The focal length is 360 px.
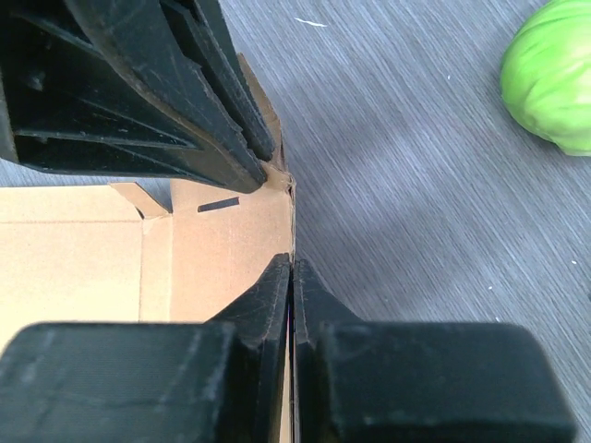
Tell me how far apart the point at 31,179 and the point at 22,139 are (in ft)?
0.744

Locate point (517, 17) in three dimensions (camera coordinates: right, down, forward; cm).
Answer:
(16.1, -14.9, 26.1)

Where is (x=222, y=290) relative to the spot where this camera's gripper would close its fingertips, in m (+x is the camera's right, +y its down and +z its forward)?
(-0.049, 0.030, 0.103)

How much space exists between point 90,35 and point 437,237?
0.773 ft

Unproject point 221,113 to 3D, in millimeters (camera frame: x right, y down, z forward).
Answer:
(-22, -32, 106)

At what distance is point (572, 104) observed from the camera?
188mm

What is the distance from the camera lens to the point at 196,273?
0.256m

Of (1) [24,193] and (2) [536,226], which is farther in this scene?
(1) [24,193]

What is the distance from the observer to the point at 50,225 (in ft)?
0.882

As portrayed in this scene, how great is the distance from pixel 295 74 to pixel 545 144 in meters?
0.185

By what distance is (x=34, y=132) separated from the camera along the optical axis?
9.3 cm

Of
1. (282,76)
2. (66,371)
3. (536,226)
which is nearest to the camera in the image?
(66,371)

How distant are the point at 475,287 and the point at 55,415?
25.9cm

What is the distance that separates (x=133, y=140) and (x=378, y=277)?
190 mm

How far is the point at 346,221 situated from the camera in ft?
0.847

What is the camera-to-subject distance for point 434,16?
0.267 m

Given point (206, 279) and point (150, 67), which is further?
point (206, 279)

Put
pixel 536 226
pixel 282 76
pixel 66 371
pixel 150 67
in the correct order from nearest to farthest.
pixel 66 371
pixel 150 67
pixel 536 226
pixel 282 76

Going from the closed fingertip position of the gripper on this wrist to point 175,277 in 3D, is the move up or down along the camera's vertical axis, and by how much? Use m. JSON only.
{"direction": "down", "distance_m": 0.022}

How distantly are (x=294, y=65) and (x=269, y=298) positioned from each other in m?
0.225

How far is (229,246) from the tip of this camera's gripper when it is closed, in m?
0.113

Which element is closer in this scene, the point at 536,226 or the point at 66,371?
the point at 66,371

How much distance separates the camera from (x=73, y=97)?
0.098 m

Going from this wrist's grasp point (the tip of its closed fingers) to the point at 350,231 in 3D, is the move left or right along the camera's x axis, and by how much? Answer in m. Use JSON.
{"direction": "right", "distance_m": 0.041}

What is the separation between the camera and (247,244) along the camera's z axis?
0.819ft

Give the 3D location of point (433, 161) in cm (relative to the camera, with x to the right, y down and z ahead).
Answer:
(9.7, -4.3, 25.6)

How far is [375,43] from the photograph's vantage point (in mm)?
269
